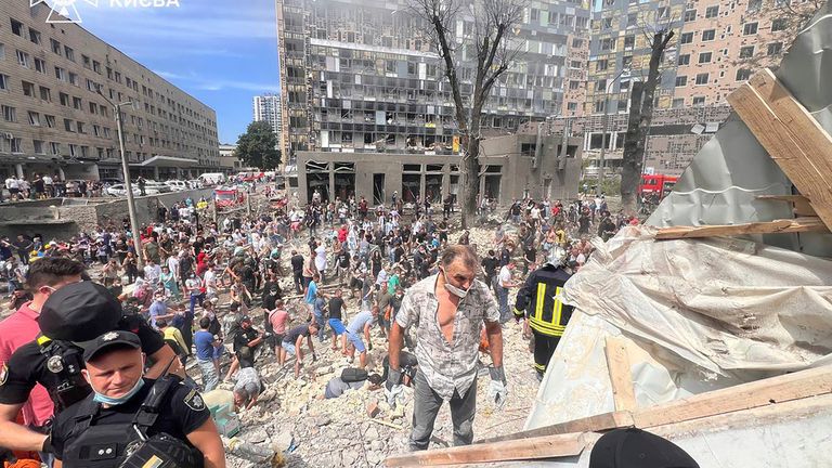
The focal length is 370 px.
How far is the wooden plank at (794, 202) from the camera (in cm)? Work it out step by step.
Edges: (755, 198), (817, 216)
Physical size ≈ 41.2 cm
Size in pixels = √((817 − 755)² + (216 − 198)²) = 65 px
Depth = focal length × physical size / size in pixels = 370 × 41.2 / 65 = 234.5 cm
